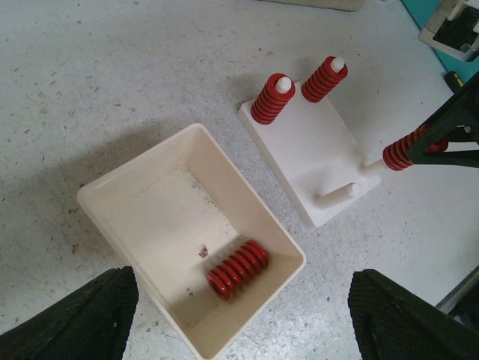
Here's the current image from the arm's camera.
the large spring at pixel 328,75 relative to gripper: right: 0.089 metres / up: 0.041 metres / forward: 0.272 metres
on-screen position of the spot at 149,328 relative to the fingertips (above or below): below
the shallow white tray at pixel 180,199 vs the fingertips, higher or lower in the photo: higher
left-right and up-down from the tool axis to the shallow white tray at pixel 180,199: left: 0.065 metres / down: 0.066 metres
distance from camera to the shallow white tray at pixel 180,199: 0.288 metres
